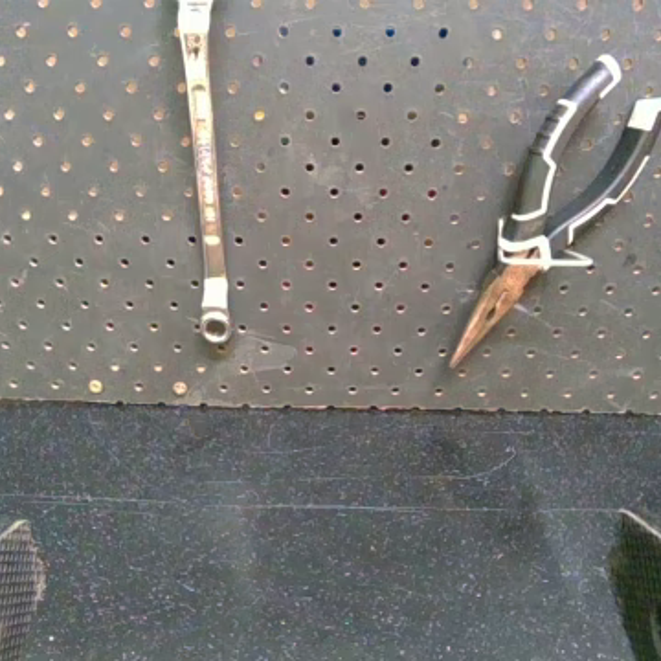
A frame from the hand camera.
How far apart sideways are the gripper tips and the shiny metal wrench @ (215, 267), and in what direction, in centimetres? 6.9 centimetres left
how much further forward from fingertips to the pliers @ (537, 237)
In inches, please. 9.1 inches
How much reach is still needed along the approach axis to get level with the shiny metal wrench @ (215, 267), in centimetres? 24.1 centimetres
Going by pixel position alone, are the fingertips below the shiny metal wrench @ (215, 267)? yes
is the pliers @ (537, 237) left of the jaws no
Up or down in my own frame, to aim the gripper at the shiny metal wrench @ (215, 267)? down
